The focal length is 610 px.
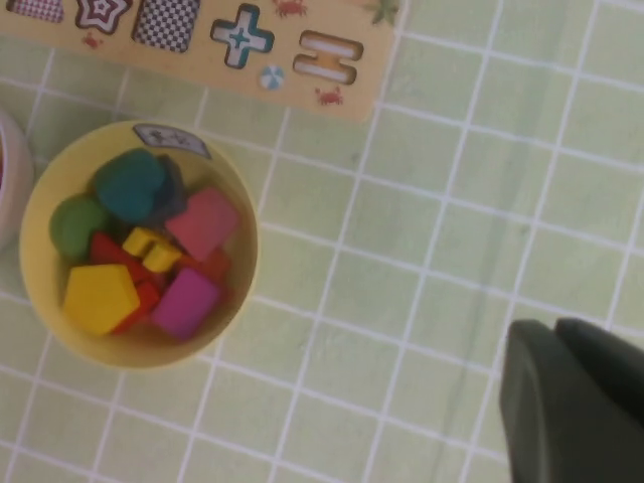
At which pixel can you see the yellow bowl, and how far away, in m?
(243, 273), 0.339 m

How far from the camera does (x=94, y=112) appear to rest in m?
0.360

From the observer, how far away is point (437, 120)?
0.333 meters

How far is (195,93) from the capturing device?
35.2cm

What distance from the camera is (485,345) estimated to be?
0.322m

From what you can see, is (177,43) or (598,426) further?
(177,43)

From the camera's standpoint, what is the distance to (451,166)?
330 millimetres

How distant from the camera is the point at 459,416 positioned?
32.2 cm

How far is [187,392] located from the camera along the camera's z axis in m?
0.343

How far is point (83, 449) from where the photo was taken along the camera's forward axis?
13.73 inches

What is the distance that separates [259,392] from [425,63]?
0.667 feet

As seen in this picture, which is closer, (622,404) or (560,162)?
(622,404)

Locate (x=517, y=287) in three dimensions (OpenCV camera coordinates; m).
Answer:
(0.107, 0.021, 0.322)

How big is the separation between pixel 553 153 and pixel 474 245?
6.3cm

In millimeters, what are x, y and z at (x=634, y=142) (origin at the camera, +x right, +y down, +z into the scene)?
(166, -55, 318)

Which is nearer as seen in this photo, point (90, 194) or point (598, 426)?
point (598, 426)

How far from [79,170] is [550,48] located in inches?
10.09

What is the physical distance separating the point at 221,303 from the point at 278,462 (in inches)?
3.62
